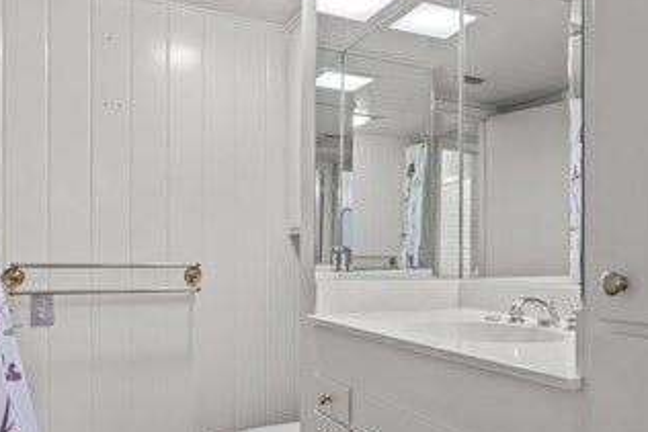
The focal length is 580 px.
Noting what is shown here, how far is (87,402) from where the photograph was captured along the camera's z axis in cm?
244

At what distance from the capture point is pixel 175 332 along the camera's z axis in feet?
8.49

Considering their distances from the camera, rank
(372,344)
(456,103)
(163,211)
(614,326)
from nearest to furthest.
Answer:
(614,326) → (372,344) → (456,103) → (163,211)

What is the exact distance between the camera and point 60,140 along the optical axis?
97.5 inches

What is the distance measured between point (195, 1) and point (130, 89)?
462mm

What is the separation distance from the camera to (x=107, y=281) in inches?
98.5

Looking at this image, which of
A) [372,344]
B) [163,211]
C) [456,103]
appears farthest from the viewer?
[163,211]

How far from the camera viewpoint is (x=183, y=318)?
8.54 feet

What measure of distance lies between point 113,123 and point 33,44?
0.38 m

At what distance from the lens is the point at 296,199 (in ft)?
8.95

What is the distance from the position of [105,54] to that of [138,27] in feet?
0.58

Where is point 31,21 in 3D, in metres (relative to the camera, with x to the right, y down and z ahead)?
(-1.07, -0.71, 2.47)

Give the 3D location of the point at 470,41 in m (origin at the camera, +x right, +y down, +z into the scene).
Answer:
(0.53, -0.61, 2.07)

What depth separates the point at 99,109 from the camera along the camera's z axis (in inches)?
99.6

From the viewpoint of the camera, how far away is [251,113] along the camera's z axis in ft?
9.06

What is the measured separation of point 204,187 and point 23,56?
0.79 meters

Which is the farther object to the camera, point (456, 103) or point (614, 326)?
point (456, 103)

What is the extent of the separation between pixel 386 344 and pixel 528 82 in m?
1.01

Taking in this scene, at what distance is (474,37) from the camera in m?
2.06

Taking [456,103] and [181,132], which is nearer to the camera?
[456,103]

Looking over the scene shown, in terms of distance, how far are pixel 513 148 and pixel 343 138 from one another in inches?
25.1

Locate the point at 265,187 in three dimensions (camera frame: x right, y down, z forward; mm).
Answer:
(-248, -120, 2764)
